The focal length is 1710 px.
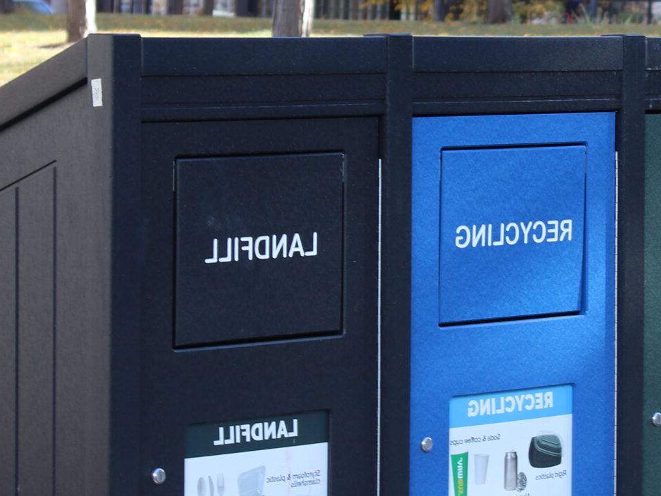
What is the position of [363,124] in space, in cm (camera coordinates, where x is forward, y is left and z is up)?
(288, -6, 21)

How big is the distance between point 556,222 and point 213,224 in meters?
0.65

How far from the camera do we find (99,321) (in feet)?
8.93

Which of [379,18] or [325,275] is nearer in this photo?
[325,275]

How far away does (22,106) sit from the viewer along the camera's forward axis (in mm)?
2948

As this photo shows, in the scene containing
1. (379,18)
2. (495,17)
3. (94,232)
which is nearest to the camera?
(94,232)

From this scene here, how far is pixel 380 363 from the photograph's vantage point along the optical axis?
291 centimetres

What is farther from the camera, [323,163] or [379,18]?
[379,18]

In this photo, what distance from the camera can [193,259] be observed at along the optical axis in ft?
9.03

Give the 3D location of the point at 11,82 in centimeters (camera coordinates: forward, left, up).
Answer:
(287, 52, 27)

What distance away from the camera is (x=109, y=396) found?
107 inches

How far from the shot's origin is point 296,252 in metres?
2.83

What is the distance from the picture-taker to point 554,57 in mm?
2997

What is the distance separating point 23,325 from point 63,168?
333 millimetres

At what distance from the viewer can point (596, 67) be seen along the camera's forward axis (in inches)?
120

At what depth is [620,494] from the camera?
3.13m

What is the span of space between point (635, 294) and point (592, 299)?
0.09 m

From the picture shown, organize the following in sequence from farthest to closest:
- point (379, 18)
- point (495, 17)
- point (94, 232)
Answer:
point (379, 18) > point (495, 17) > point (94, 232)

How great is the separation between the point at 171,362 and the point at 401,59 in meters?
0.63

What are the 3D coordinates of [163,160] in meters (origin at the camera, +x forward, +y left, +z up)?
(2.72, 0.26, 0.14)

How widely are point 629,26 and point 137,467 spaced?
29181 millimetres

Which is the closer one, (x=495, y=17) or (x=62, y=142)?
(x=62, y=142)

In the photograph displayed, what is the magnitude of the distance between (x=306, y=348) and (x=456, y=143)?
0.44 metres
